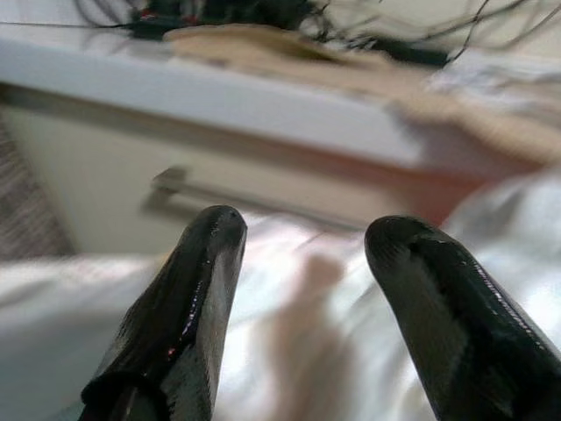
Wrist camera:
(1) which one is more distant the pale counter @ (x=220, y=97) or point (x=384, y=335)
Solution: pale counter @ (x=220, y=97)
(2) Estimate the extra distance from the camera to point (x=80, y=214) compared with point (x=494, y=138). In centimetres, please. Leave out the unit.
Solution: 15.8
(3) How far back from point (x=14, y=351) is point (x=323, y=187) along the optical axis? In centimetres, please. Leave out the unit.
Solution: 16.5
